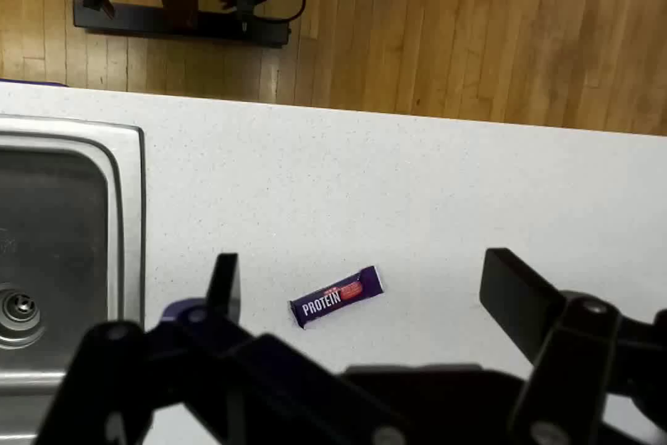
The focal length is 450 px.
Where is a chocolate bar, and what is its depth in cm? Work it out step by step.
Location: (355, 288)
Edges: (294, 315), (379, 278)
Apparent size = √((379 - 294)² + (315 - 278)²) = 93 px
Actual size ≈ 13.9 cm
Depth = focal length × actual size / apparent size = 450 × 13.9 / 93 = 67.3 cm
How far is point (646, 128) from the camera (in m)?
1.702
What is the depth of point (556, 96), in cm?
161.7
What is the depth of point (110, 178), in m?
0.603
